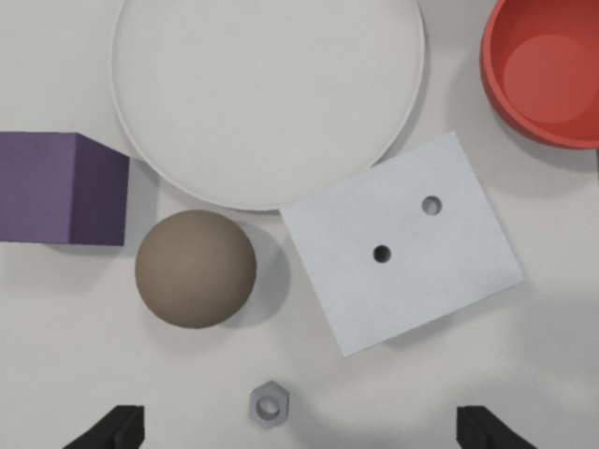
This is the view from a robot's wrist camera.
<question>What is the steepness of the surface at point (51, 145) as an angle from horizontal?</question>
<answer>0 degrees</answer>
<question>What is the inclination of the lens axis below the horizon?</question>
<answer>84 degrees</answer>
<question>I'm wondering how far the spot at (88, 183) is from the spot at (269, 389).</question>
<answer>0.134m</answer>
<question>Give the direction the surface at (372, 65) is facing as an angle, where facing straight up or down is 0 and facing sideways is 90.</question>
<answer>3 degrees</answer>
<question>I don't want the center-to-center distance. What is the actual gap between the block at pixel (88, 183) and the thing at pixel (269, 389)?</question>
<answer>0.106m</answer>
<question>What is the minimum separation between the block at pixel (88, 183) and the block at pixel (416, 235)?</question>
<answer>0.095m</answer>
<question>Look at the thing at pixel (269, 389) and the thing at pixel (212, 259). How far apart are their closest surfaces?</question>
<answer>0.042m</answer>
